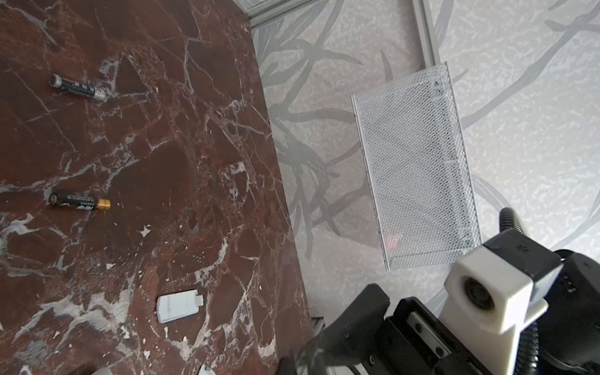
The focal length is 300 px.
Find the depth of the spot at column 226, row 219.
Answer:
Approx. 0.447 m
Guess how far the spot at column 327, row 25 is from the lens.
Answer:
Approx. 0.719 m
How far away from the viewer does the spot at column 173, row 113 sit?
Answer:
Approx. 0.387 m
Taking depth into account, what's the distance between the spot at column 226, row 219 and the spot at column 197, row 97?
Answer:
Approx. 0.174 m
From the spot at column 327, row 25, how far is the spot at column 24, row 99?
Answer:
Approx. 0.632 m
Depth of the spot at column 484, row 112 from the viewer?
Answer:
Approx. 0.630 m
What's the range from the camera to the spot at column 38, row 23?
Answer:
Approx. 0.256 m
